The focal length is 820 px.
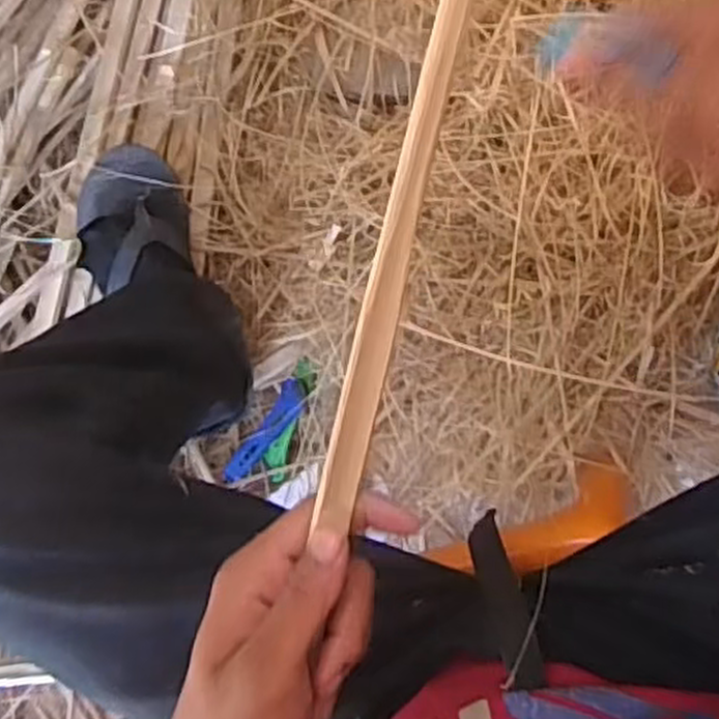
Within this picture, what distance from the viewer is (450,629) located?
528 mm

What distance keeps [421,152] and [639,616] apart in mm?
356

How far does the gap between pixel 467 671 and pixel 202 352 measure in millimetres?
390

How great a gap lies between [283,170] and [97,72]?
0.24 m

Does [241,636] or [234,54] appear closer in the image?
[241,636]

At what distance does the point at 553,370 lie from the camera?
31.54 inches

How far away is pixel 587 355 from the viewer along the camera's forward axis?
31.25 inches

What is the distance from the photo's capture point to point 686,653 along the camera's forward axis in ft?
1.69

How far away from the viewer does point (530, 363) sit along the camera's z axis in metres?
0.81

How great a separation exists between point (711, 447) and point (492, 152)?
36.9 cm

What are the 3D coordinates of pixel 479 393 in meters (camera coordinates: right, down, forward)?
(0.123, 0.031, 0.843)

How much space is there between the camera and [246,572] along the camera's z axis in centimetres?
34.3

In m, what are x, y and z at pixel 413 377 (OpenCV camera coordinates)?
(0.058, 0.015, 0.858)

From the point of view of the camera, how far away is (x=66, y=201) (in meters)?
0.89

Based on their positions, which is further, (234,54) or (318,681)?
(234,54)

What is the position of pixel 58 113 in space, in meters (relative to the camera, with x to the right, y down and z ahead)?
(-0.331, -0.275, 0.900)

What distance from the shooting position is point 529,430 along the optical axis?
82.6 cm

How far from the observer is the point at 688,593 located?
0.52m

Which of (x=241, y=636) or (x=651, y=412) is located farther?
(x=651, y=412)

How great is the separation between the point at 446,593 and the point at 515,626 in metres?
0.06

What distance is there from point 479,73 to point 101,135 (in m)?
0.42
